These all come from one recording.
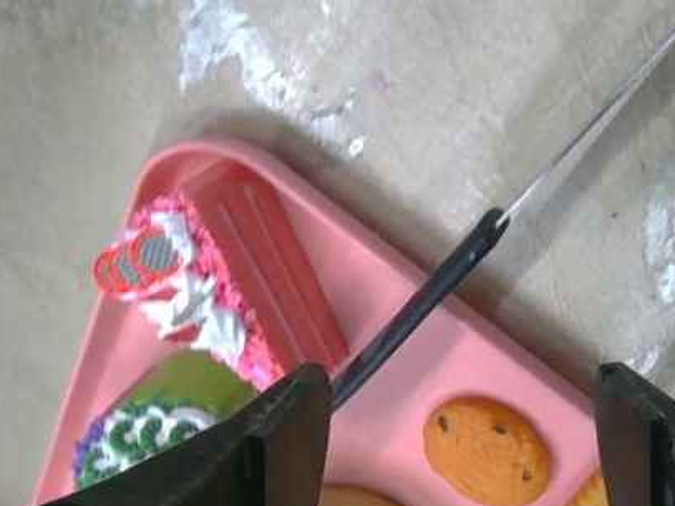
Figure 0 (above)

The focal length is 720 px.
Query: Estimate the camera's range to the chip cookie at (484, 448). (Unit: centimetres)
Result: 21.7
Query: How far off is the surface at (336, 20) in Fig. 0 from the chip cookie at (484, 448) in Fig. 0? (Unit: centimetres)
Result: 13.0
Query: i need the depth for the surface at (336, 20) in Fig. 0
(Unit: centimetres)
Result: 18.6
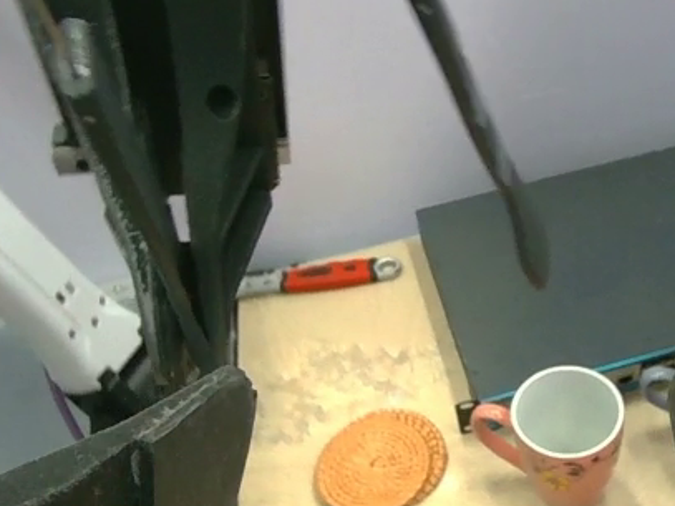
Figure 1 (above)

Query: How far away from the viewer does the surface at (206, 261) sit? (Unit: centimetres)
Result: 22.5
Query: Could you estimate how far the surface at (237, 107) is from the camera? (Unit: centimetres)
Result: 21.9
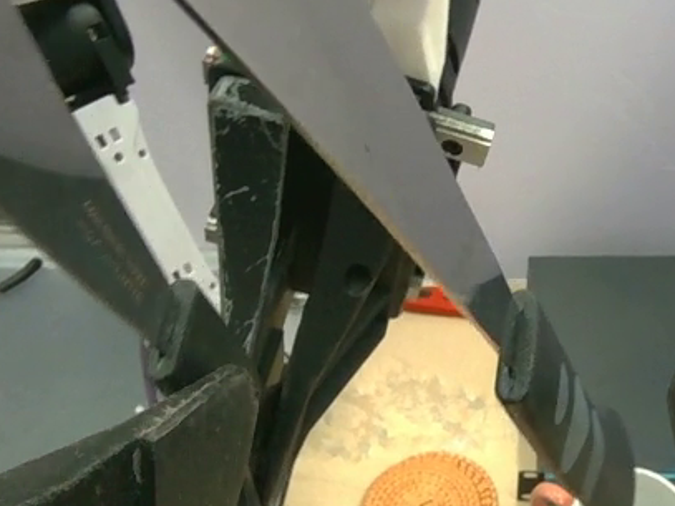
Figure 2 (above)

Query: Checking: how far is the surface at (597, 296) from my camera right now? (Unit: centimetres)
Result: 71.4
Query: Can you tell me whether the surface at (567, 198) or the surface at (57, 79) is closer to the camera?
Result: surface at (57, 79)
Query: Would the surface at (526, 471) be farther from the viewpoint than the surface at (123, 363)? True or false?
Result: false
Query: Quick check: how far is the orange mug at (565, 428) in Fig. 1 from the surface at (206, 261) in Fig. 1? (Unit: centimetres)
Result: 39.7
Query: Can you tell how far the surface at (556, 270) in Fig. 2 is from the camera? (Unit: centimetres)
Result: 75.2
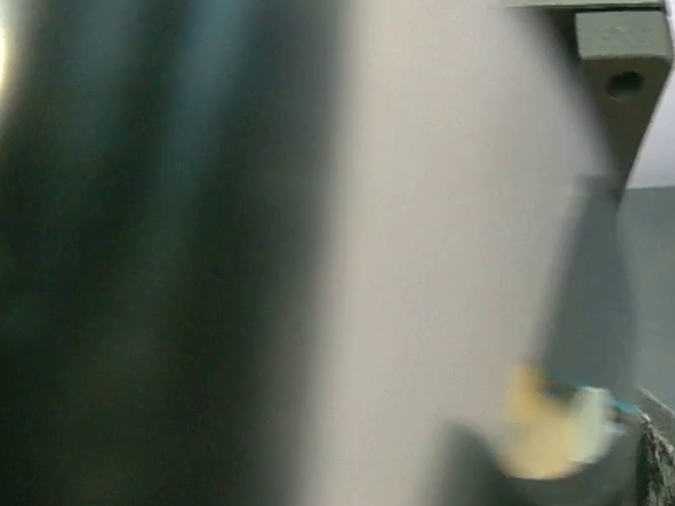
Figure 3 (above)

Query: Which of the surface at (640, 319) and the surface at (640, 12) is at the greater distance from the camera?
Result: surface at (640, 319)
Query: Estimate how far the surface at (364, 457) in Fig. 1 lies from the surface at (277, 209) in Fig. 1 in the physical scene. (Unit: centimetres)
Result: 35.0
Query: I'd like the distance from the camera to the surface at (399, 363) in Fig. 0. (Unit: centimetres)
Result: 22.5
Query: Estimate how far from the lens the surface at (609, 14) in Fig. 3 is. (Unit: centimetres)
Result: 14.6
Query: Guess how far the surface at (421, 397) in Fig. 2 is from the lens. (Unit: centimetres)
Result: 69.9
